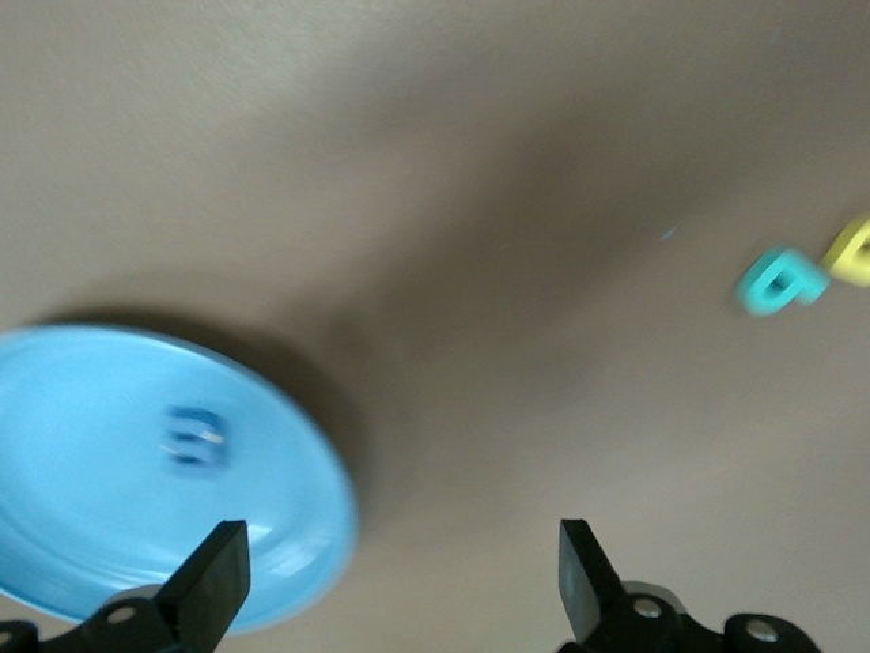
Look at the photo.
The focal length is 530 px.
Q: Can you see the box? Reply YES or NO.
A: NO.
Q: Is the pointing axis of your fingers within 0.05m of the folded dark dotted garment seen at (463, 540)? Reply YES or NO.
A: I don't see the folded dark dotted garment anywhere in the frame.
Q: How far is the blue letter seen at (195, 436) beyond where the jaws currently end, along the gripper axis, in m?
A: About 0.082m.
